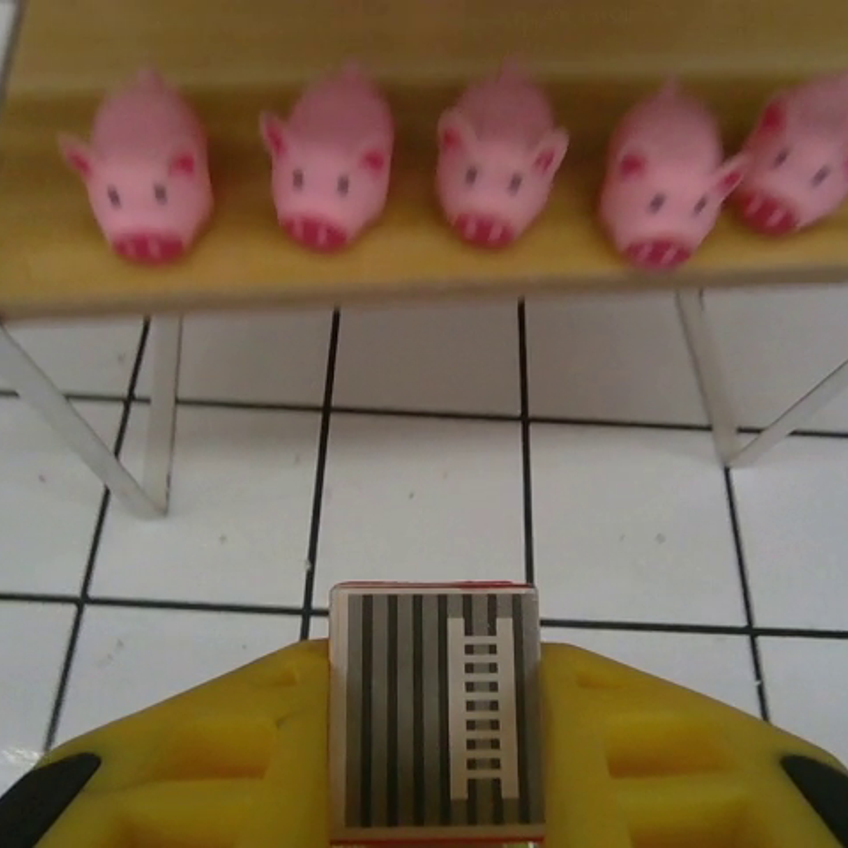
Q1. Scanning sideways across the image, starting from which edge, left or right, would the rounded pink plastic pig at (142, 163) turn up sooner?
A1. left

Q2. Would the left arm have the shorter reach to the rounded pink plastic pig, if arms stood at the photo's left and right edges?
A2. yes

